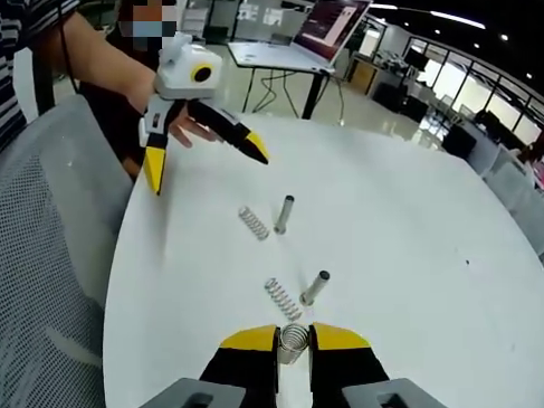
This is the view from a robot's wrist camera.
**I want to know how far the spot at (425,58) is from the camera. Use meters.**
Somewhere near 3.436 meters.

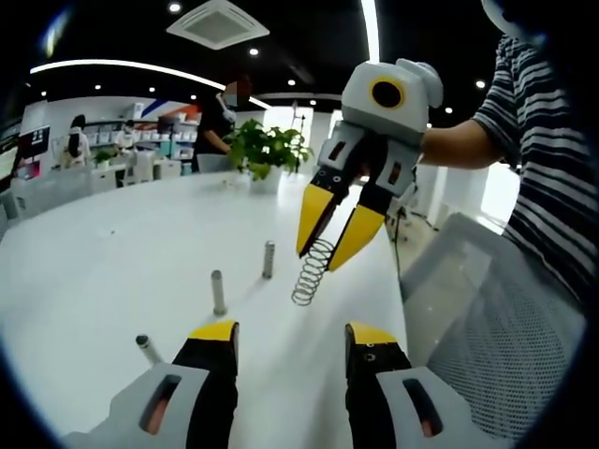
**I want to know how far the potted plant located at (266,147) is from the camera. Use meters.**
Somewhere near 0.770 meters.

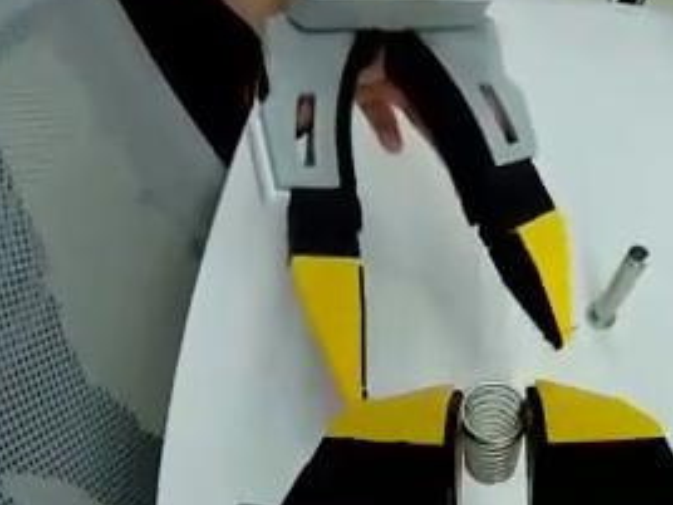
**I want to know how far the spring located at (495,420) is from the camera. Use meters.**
Somewhere near 0.116 meters.

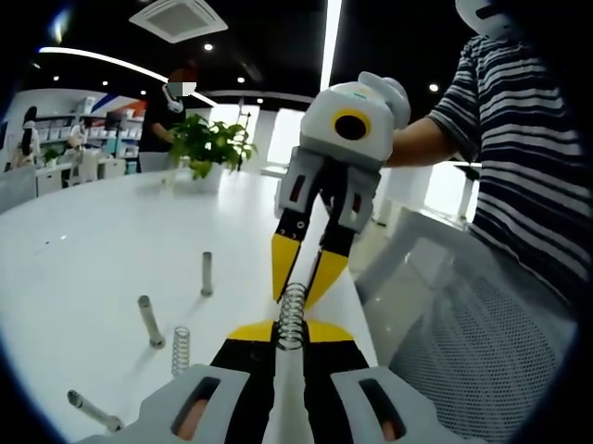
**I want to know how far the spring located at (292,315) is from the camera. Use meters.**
Somewhere near 0.113 meters.

